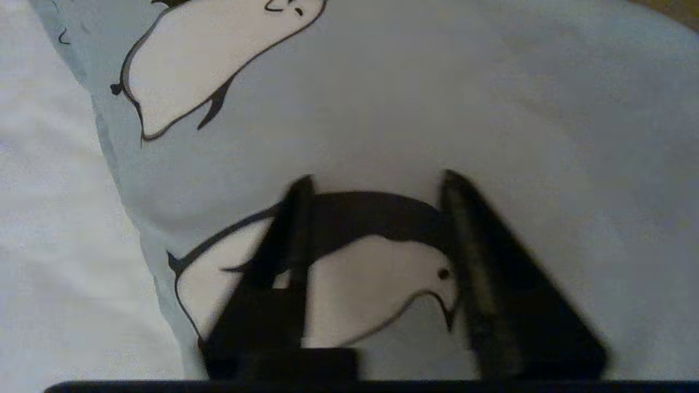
<question>Guess how far the point at (147, 370) is from the lens. I need it in centimeters.</question>
<answer>25.8</answer>
<question>What's the z-distance of the point at (203, 45) from the camera (centimeters)?</question>
<answer>16.7</answer>
<question>Tell which is farther away: the point at (67, 205) or the point at (143, 118).</question>
<answer>point at (67, 205)</answer>
<question>Tell me if the point at (87, 151) is beyond 80 cm from the camera.</question>
<answer>No.</answer>
